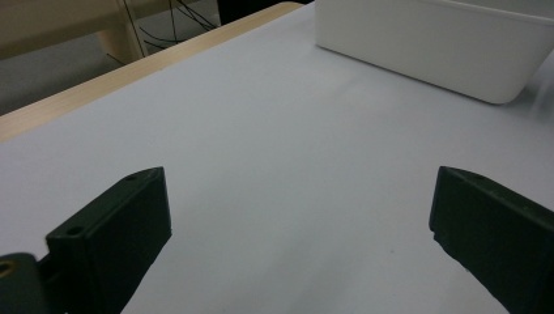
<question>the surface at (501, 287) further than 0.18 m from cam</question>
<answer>no</answer>
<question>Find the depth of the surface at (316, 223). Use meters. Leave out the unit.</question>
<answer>0.217</answer>
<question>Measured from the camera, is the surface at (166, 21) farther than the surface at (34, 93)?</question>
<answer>yes</answer>
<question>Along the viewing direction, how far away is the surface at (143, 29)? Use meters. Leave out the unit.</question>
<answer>2.057</answer>
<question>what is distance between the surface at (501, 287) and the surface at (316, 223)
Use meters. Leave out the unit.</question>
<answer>0.147</answer>
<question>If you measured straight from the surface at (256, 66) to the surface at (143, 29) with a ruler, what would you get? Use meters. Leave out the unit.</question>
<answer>2.075</answer>
